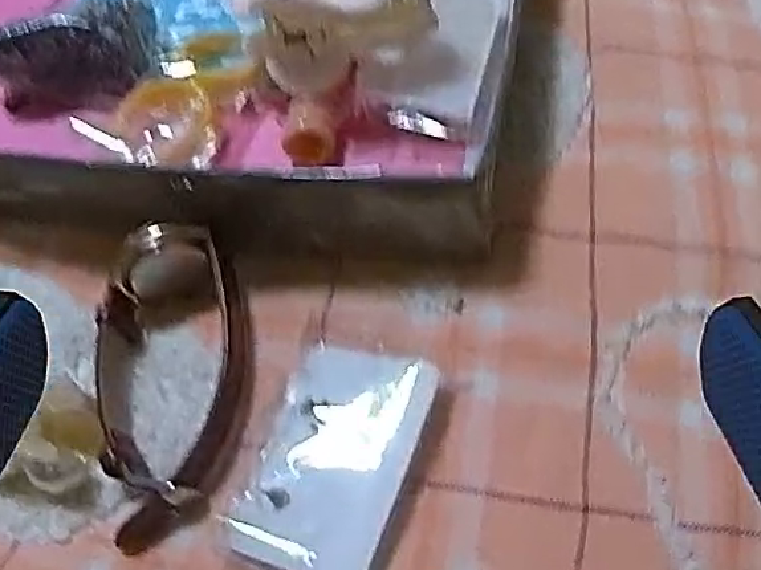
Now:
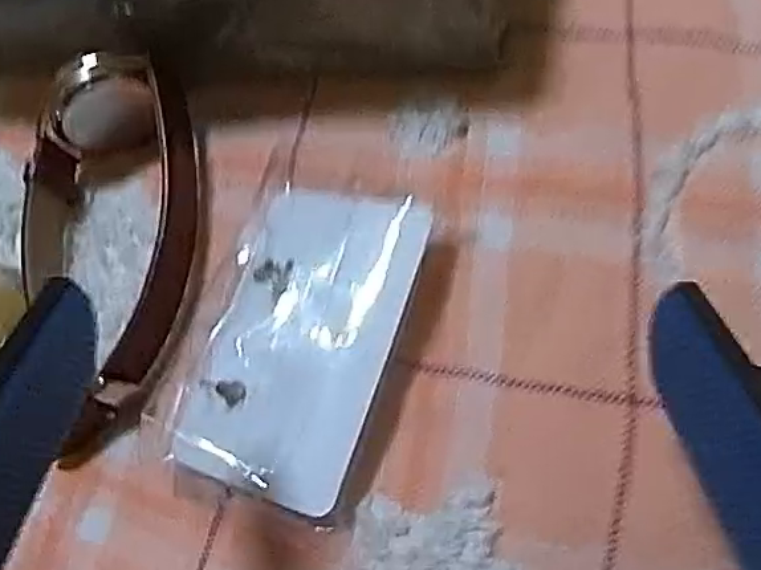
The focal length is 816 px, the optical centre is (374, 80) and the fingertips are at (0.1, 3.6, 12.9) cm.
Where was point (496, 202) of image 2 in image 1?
[485, 362]
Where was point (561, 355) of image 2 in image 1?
[534, 476]
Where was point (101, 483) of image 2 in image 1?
[163, 567]
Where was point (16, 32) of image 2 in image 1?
[83, 195]
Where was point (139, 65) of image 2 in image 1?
[199, 236]
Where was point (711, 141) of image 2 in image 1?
[650, 320]
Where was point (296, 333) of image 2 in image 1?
[332, 455]
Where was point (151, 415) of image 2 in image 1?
[211, 514]
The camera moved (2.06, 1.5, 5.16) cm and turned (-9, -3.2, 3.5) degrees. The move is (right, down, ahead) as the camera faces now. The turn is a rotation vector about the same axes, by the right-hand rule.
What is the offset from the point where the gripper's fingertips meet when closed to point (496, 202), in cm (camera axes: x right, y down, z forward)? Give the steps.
In image 1: (485, 362)
Lens distortion: too large to triangulate
Depth by eye: about 16.5 cm
Right of the camera = (x - centre x) * depth / focal length = (496 - 374) * 16.5 / 816 = 2.5 cm
Down from the camera = (y - centre y) * depth / focal length = (202 - 80) * 16.5 / 816 = 2.5 cm
From the fingertips = (right, down, depth) - fingertips = (2.5, 2.5, 16.5) - (0.1, 3.6, 12.9) = (2.4, -1.1, 3.6) cm
Between the fingers? no
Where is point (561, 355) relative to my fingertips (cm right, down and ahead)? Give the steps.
In image 1: (534, 476)
Lens distortion: too large to triangulate
Depth by eye: about 14.1 cm
Right of the camera: about 3.4 cm
Down from the camera: about 5.1 cm
From the fingertips = (right, down, depth) - fingertips = (3.4, 5.1, 14.1) - (0.1, 3.6, 12.9) = (3.3, 1.5, 1.2) cm
Between the fingers? maybe
